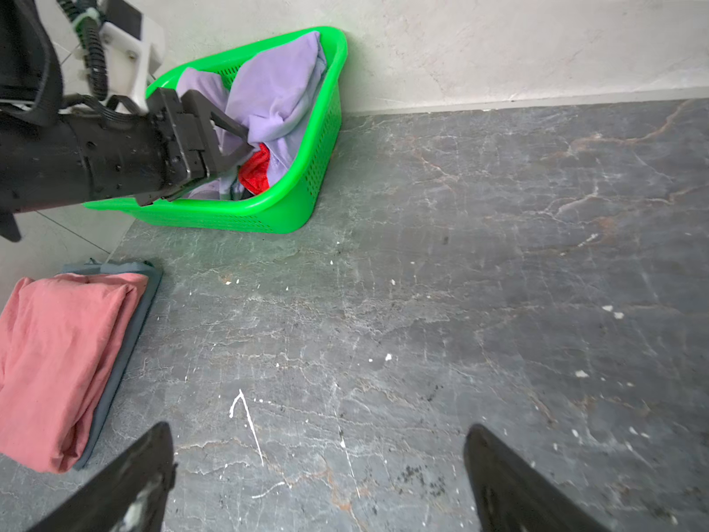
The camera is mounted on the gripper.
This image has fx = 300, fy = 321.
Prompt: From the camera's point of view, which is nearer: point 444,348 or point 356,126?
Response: Point 444,348.

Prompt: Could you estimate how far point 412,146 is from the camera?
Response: Around 37.7 centimetres.

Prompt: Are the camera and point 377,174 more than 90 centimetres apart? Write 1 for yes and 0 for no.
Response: 0

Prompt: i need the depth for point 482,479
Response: Its depth is about 9.4 centimetres.

